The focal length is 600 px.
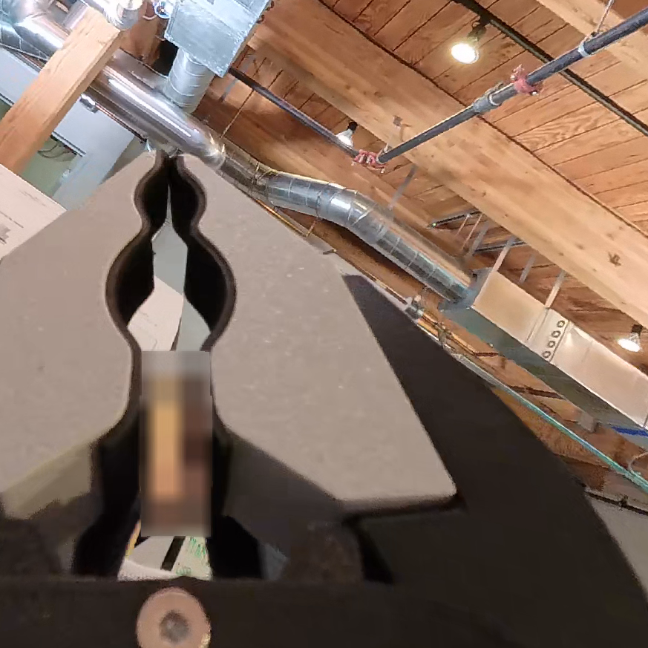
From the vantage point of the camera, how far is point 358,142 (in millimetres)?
4001

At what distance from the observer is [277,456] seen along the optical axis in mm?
72

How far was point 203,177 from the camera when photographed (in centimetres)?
11.4

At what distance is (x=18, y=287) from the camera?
0.083 m

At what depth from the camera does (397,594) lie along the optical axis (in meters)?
0.061

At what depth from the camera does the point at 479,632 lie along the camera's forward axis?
60 millimetres

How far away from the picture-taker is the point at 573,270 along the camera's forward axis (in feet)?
11.559

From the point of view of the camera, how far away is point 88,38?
2425mm

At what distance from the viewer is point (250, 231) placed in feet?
0.341
